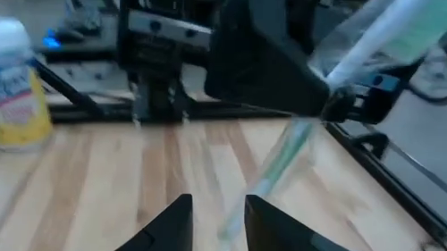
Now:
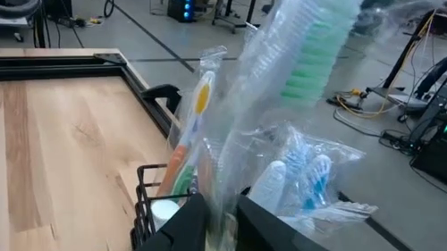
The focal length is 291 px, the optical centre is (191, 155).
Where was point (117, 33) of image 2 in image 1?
hidden
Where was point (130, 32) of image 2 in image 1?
hidden
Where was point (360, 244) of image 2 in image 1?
out of view
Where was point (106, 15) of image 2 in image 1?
hidden
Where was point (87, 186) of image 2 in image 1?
[323, 226]
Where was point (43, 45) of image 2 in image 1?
hidden
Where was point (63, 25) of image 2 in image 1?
hidden
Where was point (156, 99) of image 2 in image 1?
[362, 143]
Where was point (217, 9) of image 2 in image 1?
hidden
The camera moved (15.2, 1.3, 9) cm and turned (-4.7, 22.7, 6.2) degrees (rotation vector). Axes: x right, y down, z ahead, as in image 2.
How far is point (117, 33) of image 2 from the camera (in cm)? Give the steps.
Match in image 1: hidden, so can't triangulate
Depth ≈ 368.4 cm
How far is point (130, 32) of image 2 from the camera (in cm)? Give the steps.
Match in image 1: hidden, so can't triangulate
Depth ≈ 378.3 cm
